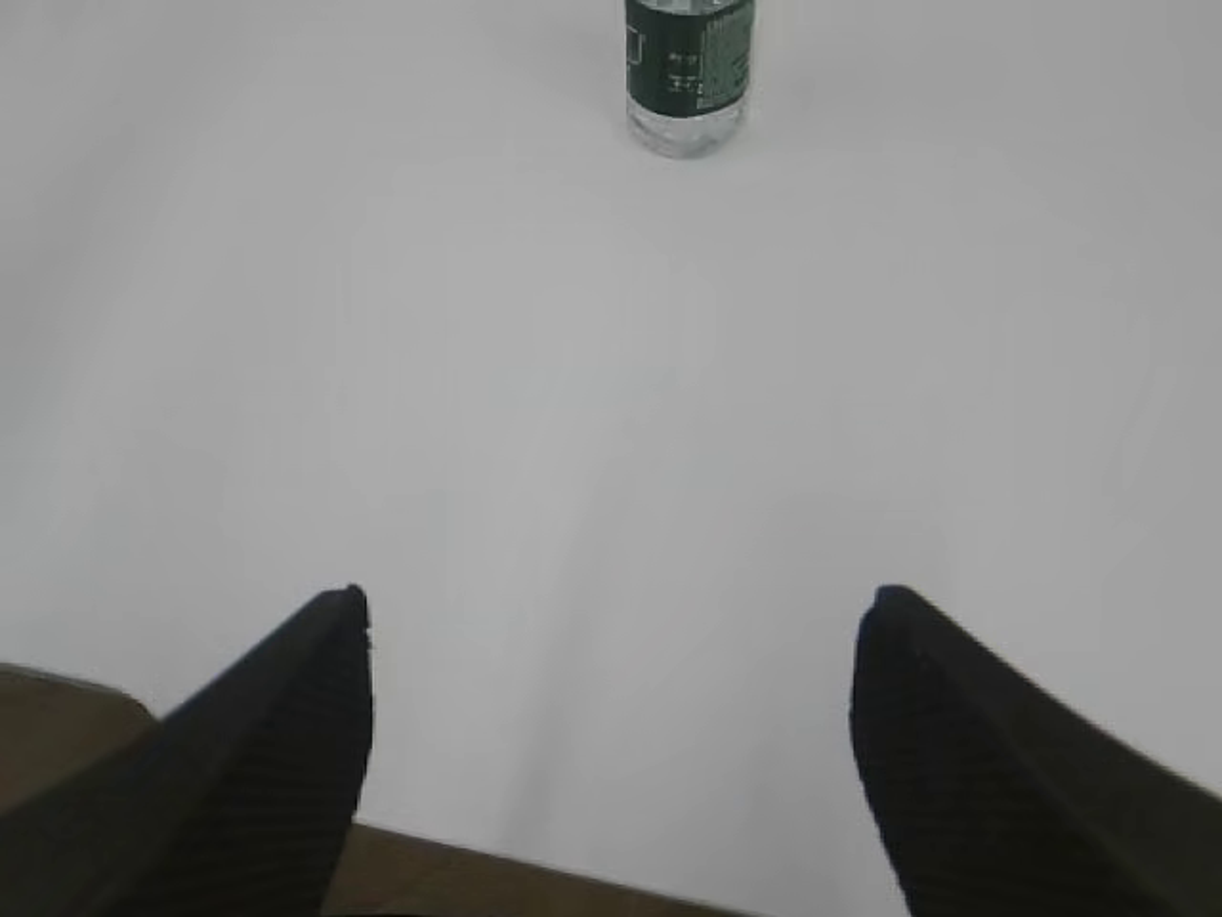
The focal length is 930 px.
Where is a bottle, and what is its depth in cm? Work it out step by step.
Pixel: (690, 46)
Edge pixels: (629, 79), (749, 79)
Apparent size = 749 - 629 = 120 px
Actual size ≈ 5.6 cm
Depth = focal length * actual size / apparent size = 930 * 5.6 / 120 = 43.4 cm
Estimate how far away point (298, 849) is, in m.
0.096
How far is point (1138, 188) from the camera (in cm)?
44.3
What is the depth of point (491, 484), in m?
0.383
